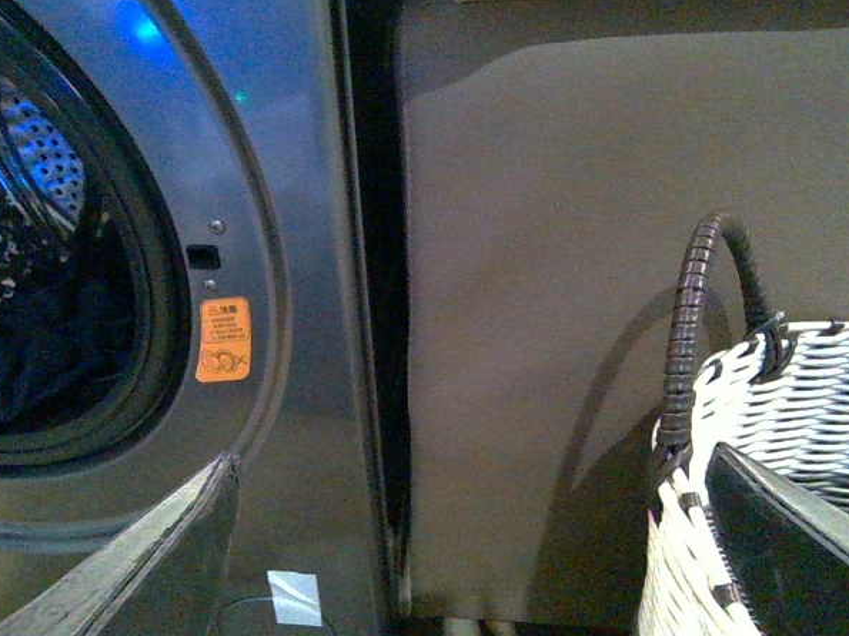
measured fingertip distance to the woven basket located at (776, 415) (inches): 12.8
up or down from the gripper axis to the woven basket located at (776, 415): down
